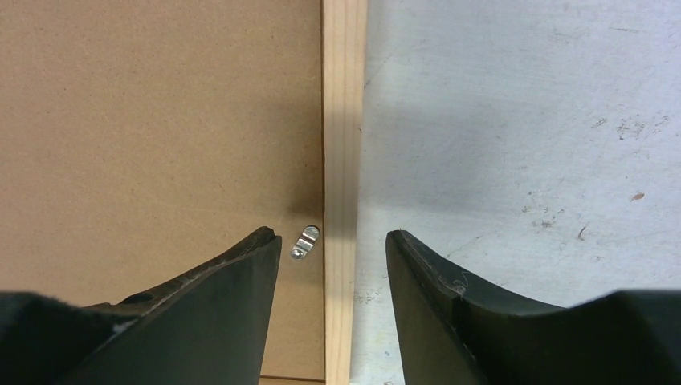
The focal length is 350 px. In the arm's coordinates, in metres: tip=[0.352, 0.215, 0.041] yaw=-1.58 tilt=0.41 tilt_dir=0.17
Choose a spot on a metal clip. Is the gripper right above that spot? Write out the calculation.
Metal clip: pixel (303, 245)
Where the gripper would land: (333, 216)
Offset right in the picture ≈ -0.016 m
Offset up in the picture ≈ -0.021 m
Picture right, in the arm's axes = (cos(yaw), sin(yaw)) = (cos(-1.58), sin(-1.58)) = (-0.009, -1.000)
Picture up, in the arm's axes = (-sin(yaw), cos(yaw)) = (1.000, -0.009)
Move = offset right × picture right + offset up × picture up = -0.016 × (-0.009, -1.000) + (-0.021) × (1.000, -0.009) = (-0.021, 0.016) m
New position = tip + move = (0.352, 0.215) + (-0.021, 0.016) = (0.331, 0.231) m
Distance to move = √((-0.021)² + 0.016²) = 0.026 m
Lined up (within 0.02 m)? 0.026 ≥ 0.02, so no
